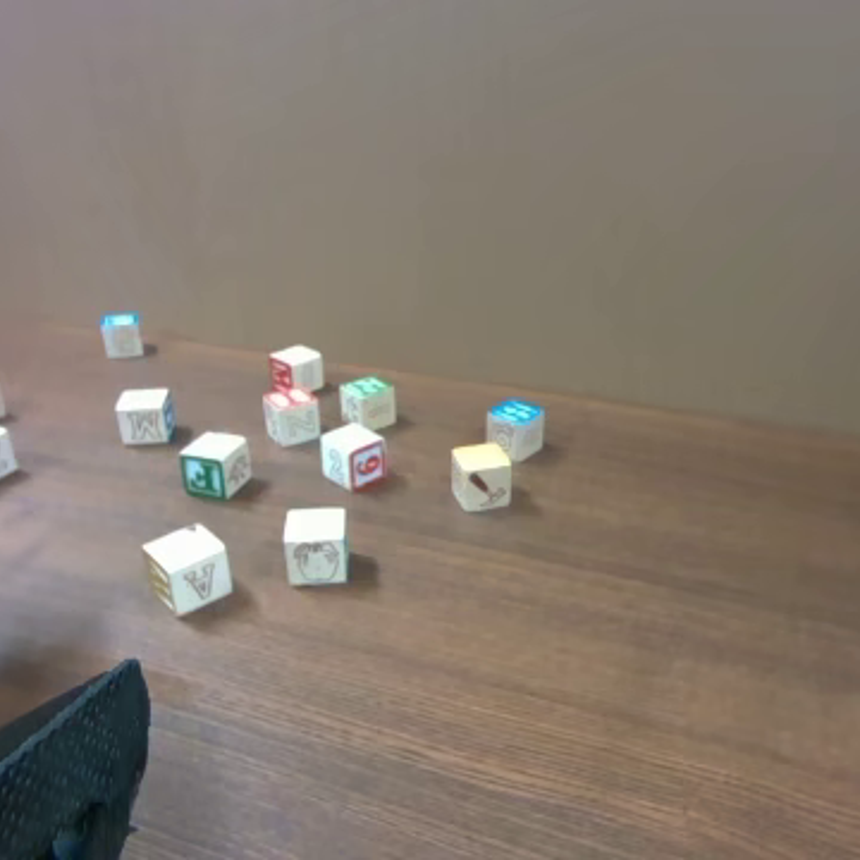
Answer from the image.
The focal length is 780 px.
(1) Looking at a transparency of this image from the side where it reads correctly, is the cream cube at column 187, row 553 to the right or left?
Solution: Left
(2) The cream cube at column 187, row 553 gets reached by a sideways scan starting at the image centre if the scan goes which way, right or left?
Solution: Left
